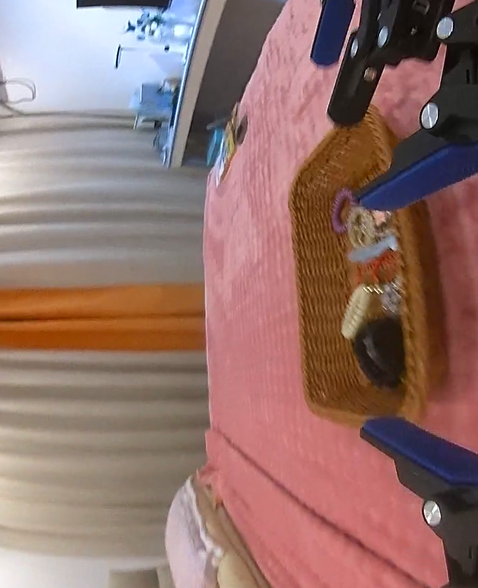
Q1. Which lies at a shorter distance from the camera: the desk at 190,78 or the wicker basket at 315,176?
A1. That's the wicker basket.

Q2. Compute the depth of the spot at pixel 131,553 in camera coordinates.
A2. That's 5.4 ft.

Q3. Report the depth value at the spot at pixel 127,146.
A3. 7.3 ft.

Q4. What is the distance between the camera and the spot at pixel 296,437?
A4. It's 1.7 ft away.

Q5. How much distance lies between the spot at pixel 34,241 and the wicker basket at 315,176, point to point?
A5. Roughly 7.2 ft.

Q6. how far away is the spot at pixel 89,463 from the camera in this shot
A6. 5.6 ft from the camera.

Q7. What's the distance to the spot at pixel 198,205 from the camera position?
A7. It's about 7.3 ft away.

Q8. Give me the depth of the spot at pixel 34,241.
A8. I'd estimate 6.4 ft.

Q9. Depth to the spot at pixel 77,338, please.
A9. 6.2 ft from the camera.

